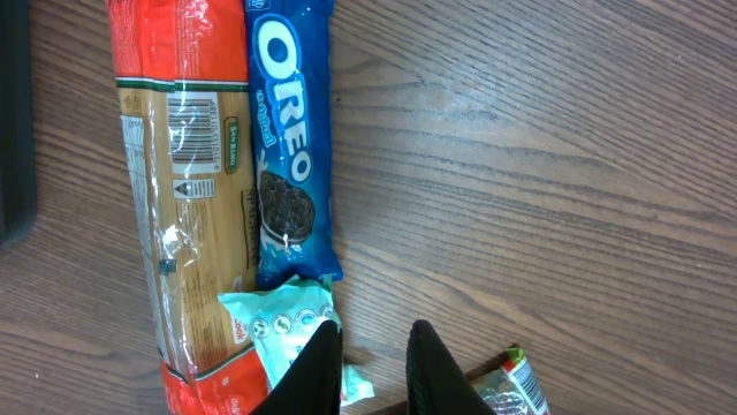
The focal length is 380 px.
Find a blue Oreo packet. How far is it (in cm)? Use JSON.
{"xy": [285, 22], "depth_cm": 19.5}
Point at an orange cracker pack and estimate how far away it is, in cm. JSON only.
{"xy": [177, 38], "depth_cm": 18.7}
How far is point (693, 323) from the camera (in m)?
0.291
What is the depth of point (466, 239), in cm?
27.1
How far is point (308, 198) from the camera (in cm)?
22.7
